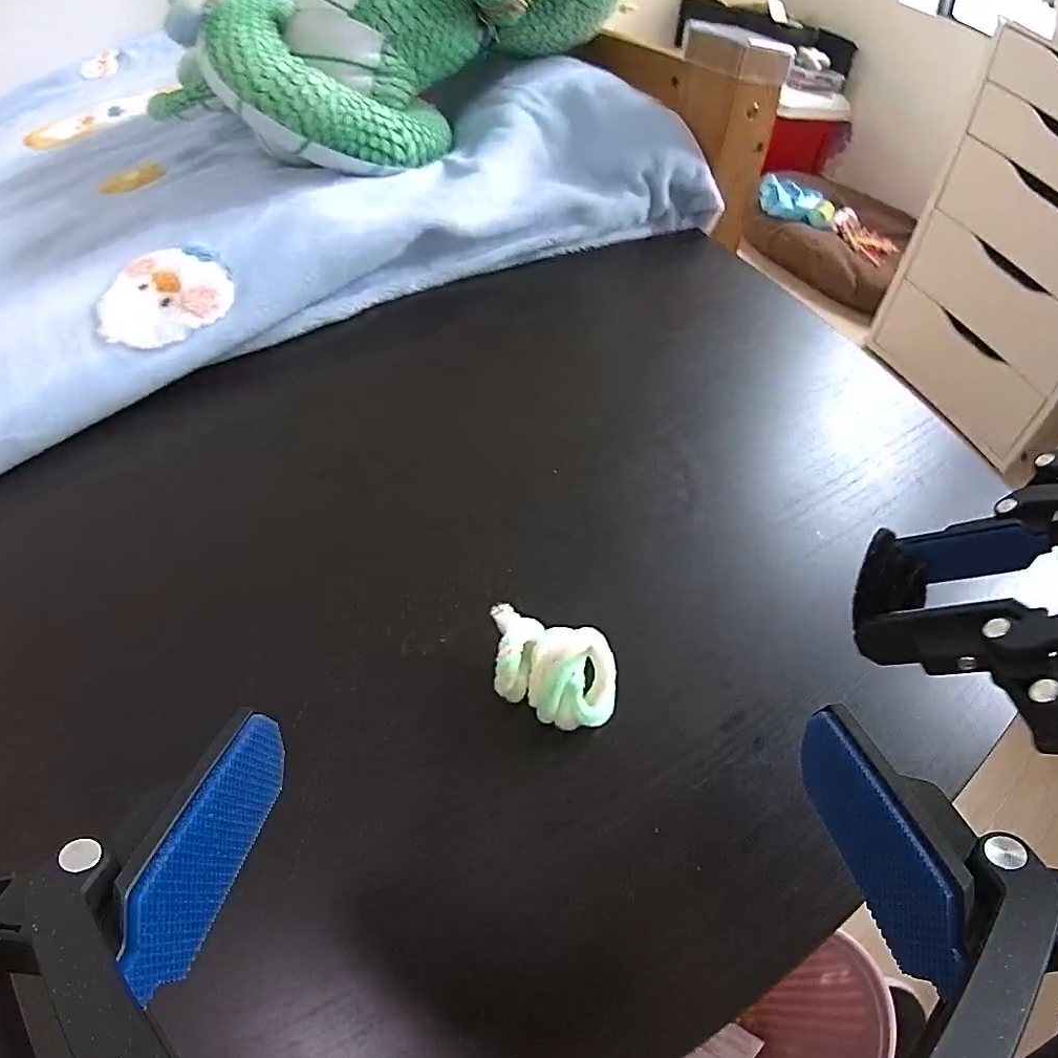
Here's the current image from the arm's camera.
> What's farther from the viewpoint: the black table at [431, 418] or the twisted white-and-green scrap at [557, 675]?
black table
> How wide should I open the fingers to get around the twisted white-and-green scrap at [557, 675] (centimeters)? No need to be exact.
4
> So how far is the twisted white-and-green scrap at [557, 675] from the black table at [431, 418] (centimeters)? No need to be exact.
16
